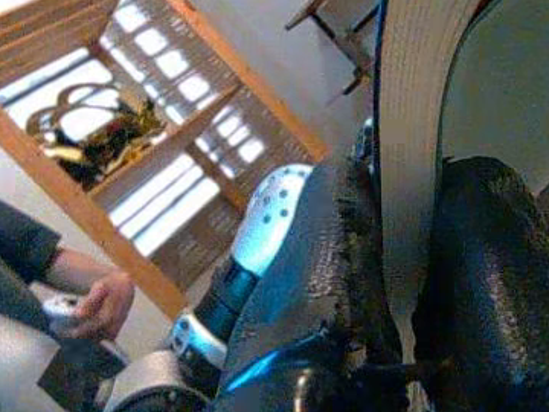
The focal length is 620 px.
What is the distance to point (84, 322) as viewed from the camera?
0.89m

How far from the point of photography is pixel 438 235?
0.241ft

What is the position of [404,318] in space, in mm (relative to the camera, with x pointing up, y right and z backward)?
(-14, 17, -80)

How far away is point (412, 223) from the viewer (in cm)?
7.5

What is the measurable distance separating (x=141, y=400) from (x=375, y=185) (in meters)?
0.31

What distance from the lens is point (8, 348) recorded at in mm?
379

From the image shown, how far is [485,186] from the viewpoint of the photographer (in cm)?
7.2

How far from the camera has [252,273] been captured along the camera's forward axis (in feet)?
1.19

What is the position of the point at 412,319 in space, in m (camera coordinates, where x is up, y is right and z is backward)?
(-0.015, 0.018, -0.079)

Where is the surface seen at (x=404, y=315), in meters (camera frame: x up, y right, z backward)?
(-0.014, 0.017, -0.080)

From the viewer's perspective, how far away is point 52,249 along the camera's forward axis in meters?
0.97

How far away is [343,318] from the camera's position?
0.200 ft

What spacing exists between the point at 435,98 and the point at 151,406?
31.6 centimetres

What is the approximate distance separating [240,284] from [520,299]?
31.0 cm

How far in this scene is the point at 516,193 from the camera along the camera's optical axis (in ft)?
0.24
